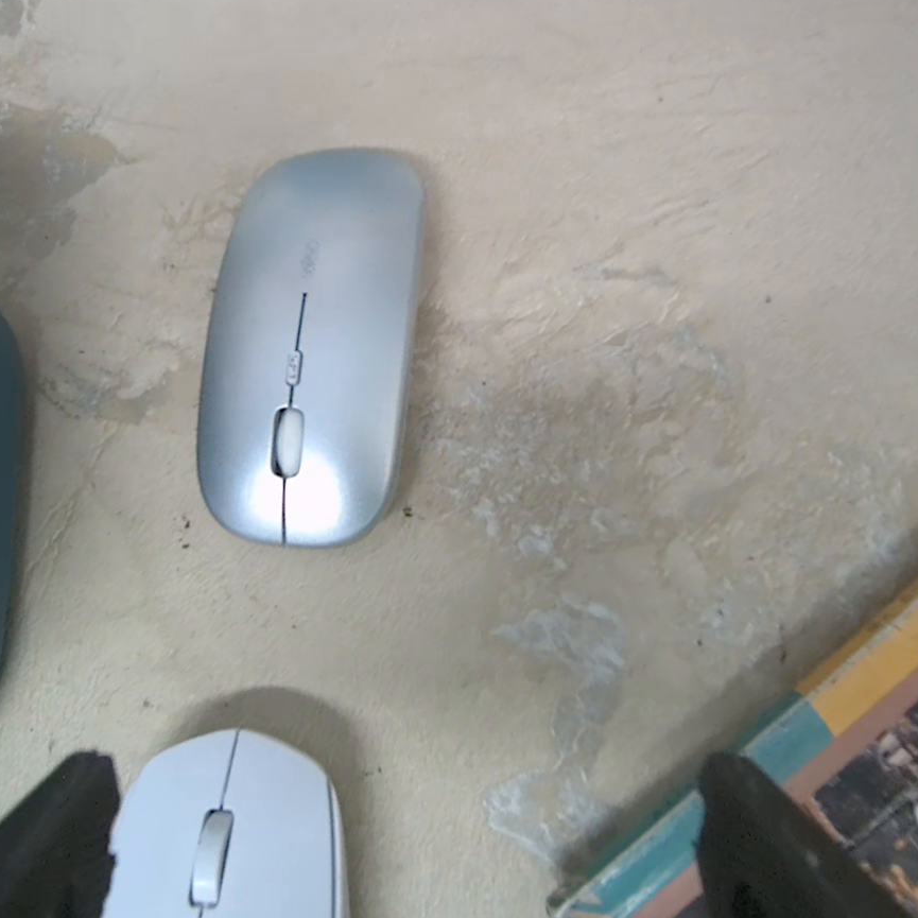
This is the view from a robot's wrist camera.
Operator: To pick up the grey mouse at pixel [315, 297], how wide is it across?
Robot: Roughly 0.056 m.
